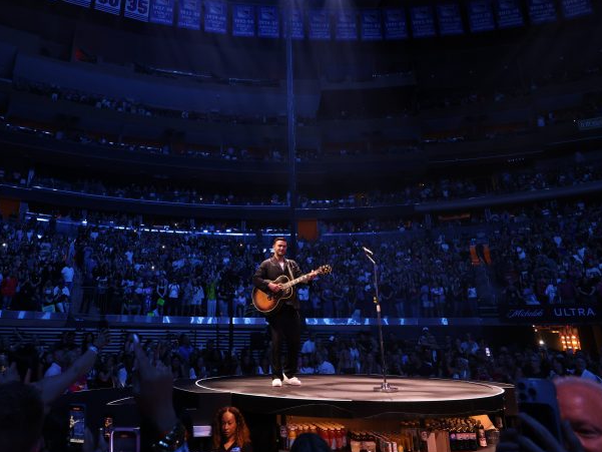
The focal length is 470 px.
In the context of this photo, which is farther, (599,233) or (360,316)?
(599,233)

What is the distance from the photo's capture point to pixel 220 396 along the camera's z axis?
5.61 m

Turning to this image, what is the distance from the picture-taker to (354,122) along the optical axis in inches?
1216

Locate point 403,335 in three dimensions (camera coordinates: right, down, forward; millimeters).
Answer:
(3666, 3985, 18720)

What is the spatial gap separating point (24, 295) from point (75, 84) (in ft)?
52.4

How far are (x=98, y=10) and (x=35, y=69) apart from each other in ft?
18.8

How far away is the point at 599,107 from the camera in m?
29.4

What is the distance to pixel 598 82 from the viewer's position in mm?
28464

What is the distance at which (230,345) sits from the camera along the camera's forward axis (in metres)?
12.5

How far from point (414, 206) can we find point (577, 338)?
37.0ft

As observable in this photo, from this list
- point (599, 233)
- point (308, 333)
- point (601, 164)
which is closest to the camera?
point (308, 333)

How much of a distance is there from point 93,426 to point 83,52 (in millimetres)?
28876

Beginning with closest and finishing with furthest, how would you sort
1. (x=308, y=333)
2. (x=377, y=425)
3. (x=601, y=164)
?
1. (x=377, y=425)
2. (x=308, y=333)
3. (x=601, y=164)

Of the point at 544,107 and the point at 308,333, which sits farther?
the point at 544,107

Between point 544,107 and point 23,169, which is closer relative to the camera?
point 23,169

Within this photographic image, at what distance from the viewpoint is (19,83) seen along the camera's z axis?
2387 cm

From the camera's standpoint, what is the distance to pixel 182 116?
28.5 metres

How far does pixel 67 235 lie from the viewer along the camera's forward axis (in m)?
23.6

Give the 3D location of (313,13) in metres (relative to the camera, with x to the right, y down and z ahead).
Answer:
(0.59, -12.62, 26.85)

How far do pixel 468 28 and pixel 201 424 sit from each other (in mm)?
27445

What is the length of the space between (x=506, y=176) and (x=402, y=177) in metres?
6.07

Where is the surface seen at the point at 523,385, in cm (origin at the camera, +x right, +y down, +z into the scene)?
(58, 41, 138)

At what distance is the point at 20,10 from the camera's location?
22.7 meters
